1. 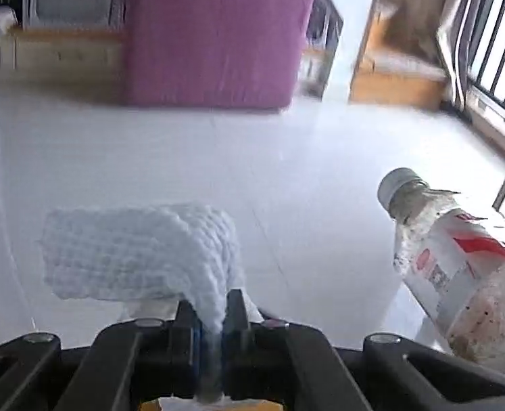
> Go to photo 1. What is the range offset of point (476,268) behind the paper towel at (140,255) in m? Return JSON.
{"value_m": 0.09}
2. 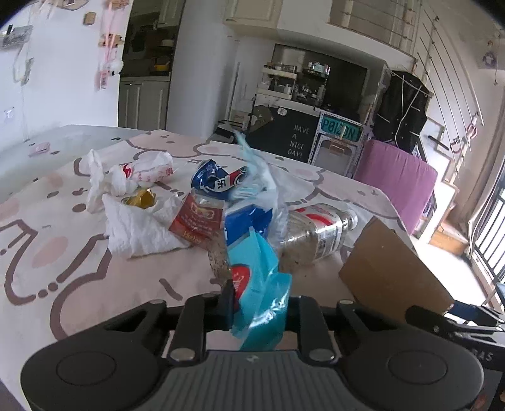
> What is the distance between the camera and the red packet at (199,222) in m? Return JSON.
{"value_m": 0.27}
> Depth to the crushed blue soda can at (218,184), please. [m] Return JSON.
{"value_m": 0.35}
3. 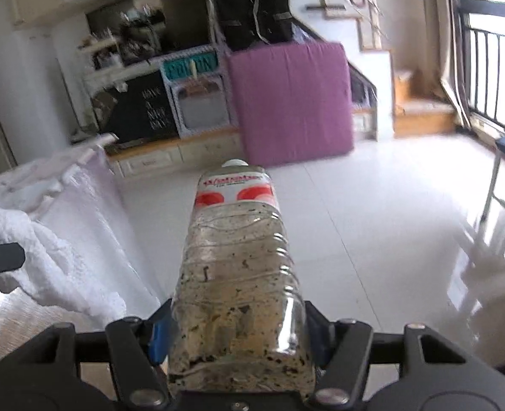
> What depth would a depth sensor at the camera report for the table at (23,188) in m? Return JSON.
{"value_m": 0.51}
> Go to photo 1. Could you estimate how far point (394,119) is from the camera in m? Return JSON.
{"value_m": 2.43}
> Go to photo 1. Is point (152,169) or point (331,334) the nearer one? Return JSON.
{"value": "point (331,334)"}
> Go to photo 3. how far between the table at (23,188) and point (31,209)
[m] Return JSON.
{"value_m": 0.17}
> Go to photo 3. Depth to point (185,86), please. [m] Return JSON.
{"value_m": 1.94}
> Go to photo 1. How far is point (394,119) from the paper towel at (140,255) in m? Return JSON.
{"value_m": 2.45}
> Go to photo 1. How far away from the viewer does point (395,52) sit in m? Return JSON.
{"value_m": 2.61}
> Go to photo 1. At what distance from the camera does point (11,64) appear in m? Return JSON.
{"value_m": 1.90}
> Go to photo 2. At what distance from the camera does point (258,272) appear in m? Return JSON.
{"value_m": 0.10}
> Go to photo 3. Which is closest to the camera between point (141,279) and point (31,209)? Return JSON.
{"value": "point (31,209)"}
